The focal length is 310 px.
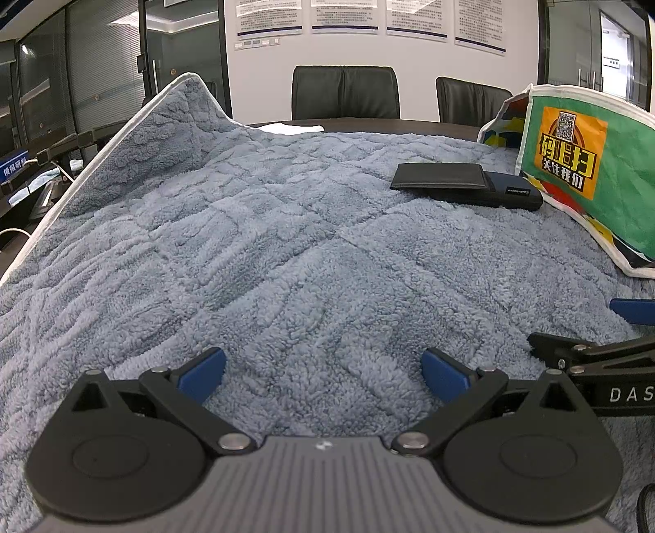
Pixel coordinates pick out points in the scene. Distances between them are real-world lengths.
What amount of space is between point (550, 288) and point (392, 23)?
2987 mm

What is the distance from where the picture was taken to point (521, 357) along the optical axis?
0.431 feet

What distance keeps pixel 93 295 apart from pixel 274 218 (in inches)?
5.88

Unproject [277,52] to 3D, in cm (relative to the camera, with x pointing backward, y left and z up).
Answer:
(-220.7, 44.7, 202.3)

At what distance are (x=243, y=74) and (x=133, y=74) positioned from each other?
1.24m

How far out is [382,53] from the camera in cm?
221.8

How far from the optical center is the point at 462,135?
70.4 centimetres

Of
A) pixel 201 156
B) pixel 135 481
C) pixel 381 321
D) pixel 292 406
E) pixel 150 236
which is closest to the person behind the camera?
pixel 135 481

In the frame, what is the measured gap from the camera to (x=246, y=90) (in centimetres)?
241.3

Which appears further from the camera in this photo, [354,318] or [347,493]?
[354,318]

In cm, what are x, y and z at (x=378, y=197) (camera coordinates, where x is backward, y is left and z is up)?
(-27.6, -4.8, 7.3)

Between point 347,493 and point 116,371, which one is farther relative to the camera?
point 116,371

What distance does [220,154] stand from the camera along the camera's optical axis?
419mm

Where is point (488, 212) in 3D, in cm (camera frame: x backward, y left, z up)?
(-26.1, -15.5, 6.0)

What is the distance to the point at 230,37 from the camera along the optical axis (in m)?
2.08

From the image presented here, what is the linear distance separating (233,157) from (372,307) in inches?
13.55

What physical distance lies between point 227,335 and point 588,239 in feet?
1.05

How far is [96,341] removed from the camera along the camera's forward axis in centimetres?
13.5

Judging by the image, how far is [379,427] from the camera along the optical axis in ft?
0.36

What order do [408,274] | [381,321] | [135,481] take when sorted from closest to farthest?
[135,481], [381,321], [408,274]

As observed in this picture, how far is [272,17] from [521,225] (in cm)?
294.8

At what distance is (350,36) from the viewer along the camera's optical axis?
212.5 cm

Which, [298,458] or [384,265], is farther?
[384,265]
